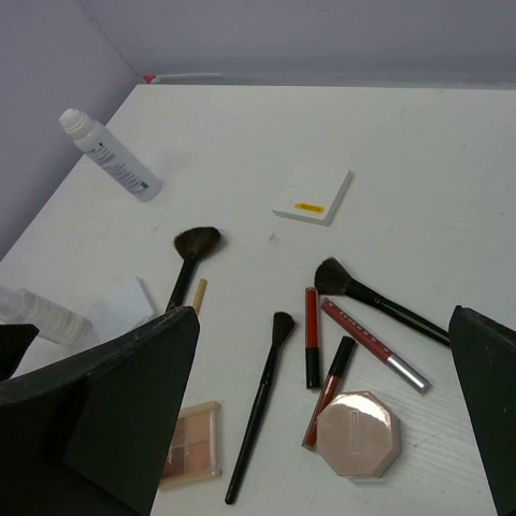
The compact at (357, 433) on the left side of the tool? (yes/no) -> no
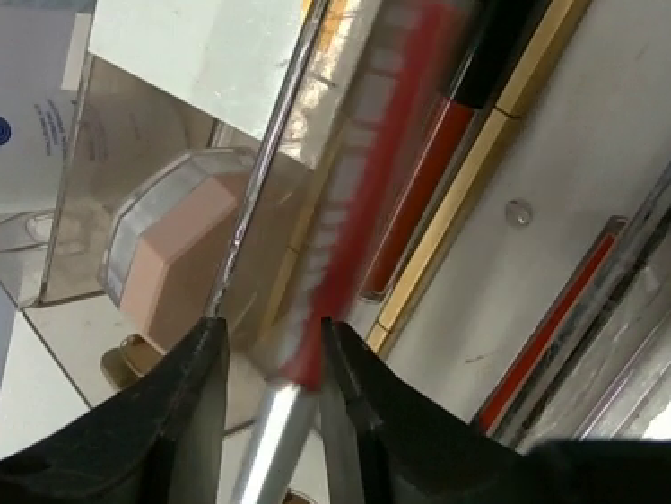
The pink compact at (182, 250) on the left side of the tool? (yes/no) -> yes
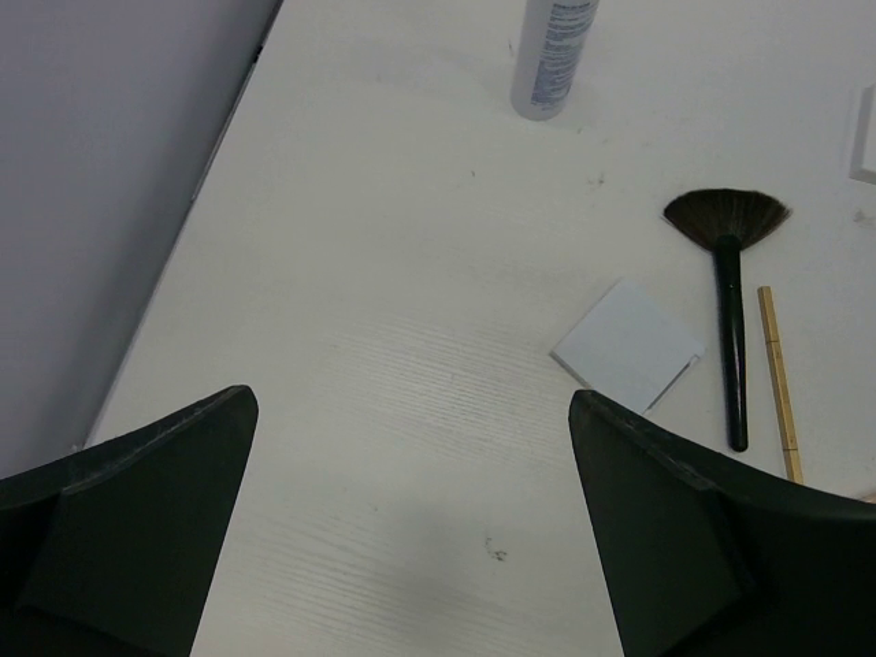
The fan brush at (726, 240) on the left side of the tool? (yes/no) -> no
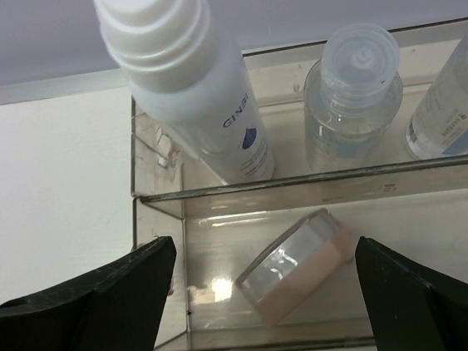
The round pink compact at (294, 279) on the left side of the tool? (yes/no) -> no
